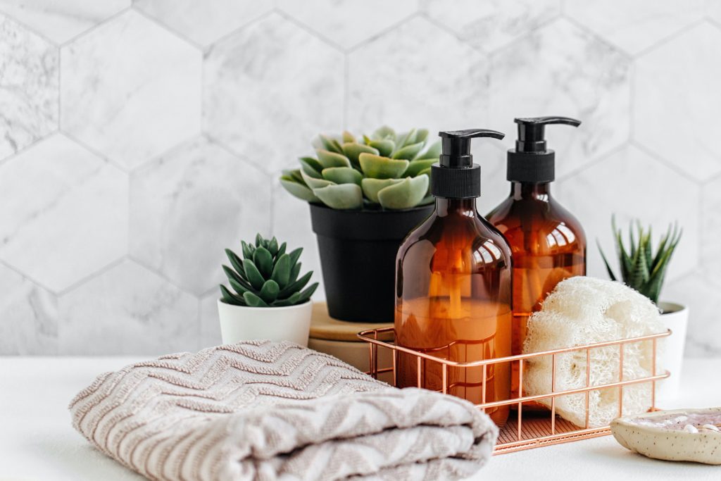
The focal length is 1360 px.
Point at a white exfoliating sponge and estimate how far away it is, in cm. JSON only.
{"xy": [588, 327], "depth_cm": 92.7}
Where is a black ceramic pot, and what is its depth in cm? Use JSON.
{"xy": [361, 259], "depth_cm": 101.4}
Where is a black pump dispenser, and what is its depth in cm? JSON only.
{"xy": [458, 165], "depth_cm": 90.0}
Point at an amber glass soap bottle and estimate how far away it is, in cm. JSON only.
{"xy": [455, 284], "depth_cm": 90.2}
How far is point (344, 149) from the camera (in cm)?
102.0
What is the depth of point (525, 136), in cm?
98.7
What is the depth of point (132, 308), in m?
1.175
